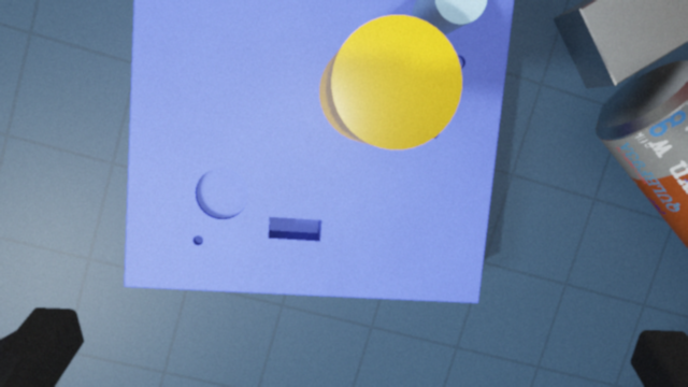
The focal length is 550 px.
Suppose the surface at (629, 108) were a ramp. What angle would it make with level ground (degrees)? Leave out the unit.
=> 90
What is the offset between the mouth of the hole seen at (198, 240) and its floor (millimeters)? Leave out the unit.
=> 5
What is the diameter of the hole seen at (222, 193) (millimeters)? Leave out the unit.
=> 21
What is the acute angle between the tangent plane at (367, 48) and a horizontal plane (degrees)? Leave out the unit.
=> 0
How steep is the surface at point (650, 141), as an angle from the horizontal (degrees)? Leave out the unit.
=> 48
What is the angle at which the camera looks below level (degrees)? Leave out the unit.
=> 80
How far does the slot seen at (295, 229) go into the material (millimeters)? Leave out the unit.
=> 17
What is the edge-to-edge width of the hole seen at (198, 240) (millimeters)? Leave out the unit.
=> 4
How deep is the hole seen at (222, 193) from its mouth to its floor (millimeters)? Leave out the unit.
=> 4
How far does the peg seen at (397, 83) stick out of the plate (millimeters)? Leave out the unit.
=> 57
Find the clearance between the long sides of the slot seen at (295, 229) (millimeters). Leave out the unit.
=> 9
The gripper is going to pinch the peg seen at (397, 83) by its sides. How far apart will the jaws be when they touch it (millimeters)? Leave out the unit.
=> 41
